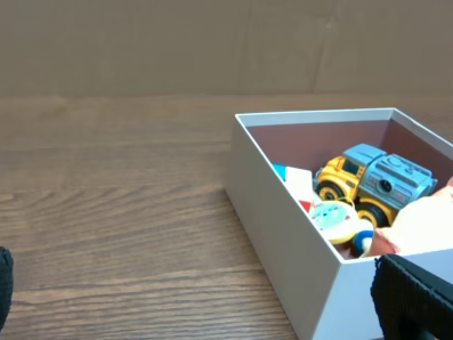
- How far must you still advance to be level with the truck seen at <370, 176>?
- The approach-axis offset between the TCP and the truck seen at <370, 176> is 22.2 centimeters.
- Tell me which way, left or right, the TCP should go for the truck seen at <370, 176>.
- Aligning the TCP with the truck seen at <370, 176> requires a shift to the right.
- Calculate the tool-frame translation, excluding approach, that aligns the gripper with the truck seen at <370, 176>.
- Aligning the claw with the truck seen at <370, 176> in the gripper's own frame takes 16.4 centimeters to the right and 11.3 centimeters down.
